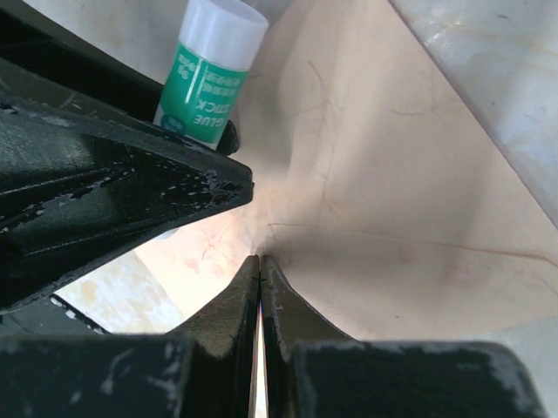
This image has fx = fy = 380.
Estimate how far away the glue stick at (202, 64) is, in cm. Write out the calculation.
Physical size ≈ 1.8 cm
Edges: (175, 53), (243, 81)
Apparent size = √((243 − 175)² + (81 − 53)²) = 74 px
Depth = focal length × physical size ÷ apparent size = 380 × 1.8 ÷ 74 = 9.2 cm
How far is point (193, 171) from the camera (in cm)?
10.1
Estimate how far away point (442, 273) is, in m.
0.115
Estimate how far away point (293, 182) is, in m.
0.130
